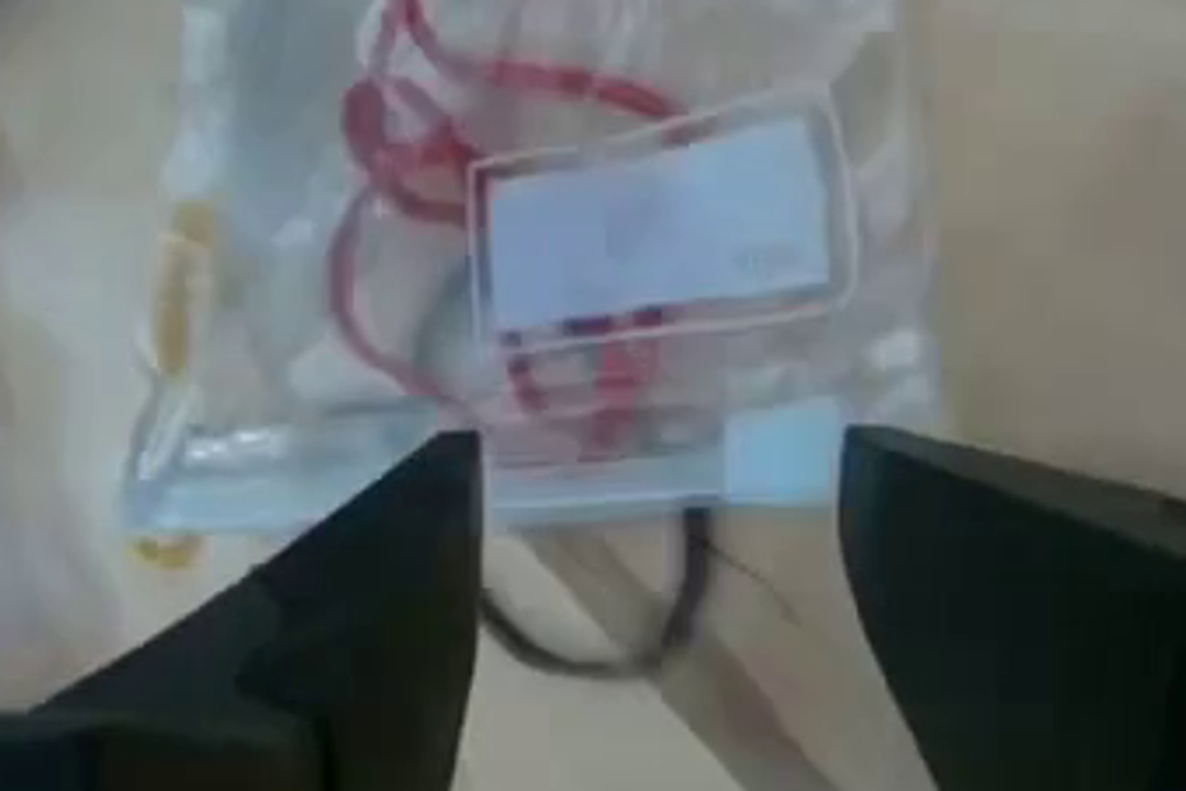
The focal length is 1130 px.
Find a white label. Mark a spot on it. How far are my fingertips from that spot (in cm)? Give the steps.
Where the fingertips would meet: at (662, 469), depth ≈ 10.9 cm
White label: at (694, 222), depth ≈ 14.3 cm
Ahead = object depth - fingertip depth = 14.3 - 10.9 = 3.4 cm
Right of the fingertips ≈ 0.7 cm
Down from the fingertips ≈ -2.5 cm
Total distance = sqrt(ahead^2 + right^2 + down^2) = sqrt(3.4^2 + 0.7^2 + (-2.5)^2) = 4.3 cm
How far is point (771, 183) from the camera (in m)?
0.135
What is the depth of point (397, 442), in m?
0.182
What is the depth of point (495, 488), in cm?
16.1
